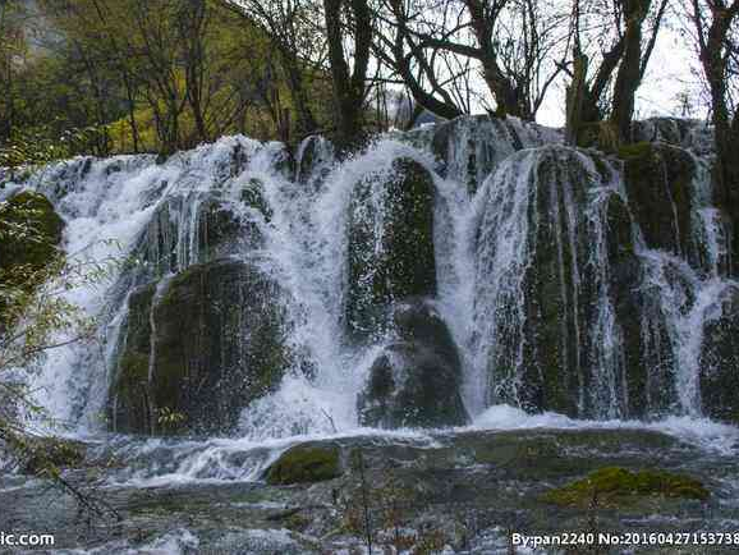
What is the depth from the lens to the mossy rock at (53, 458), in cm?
517.2
